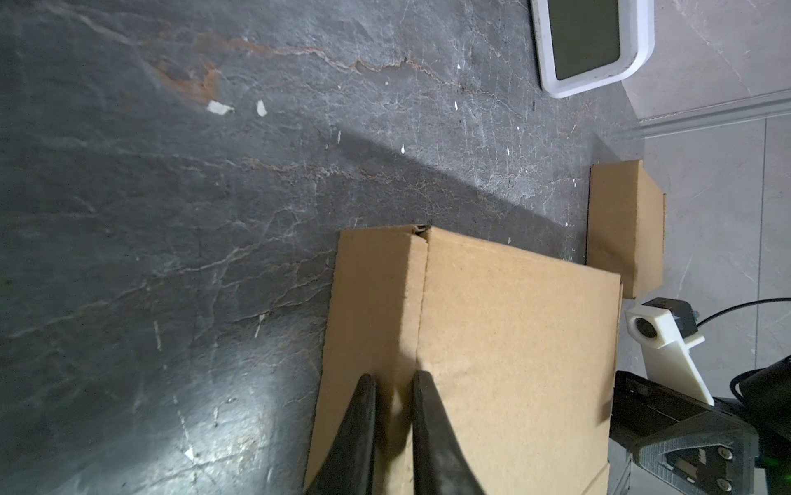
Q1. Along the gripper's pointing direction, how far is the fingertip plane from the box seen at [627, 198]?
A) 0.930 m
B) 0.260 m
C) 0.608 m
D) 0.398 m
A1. B)

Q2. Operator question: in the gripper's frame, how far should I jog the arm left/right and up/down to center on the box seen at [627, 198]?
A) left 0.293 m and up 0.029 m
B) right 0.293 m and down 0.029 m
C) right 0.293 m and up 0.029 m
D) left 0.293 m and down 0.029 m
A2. B)

